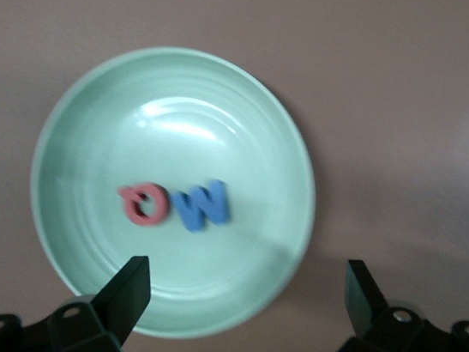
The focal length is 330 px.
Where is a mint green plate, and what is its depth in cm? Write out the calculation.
Position in the image: (96, 120)
Edge pixels: (51, 115), (297, 267)
Size in the image = √((297 - 51)² + (267 - 115)²) = 289 px
Actual size ≈ 20.3 cm
Distance = focal length · actual size / size in the image = 330 · 20.3 / 289 = 23.2 cm
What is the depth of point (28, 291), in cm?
26.8
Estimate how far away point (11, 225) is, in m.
0.27
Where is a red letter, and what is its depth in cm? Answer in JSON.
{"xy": [144, 205], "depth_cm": 25.2}
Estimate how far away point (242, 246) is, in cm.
24.4
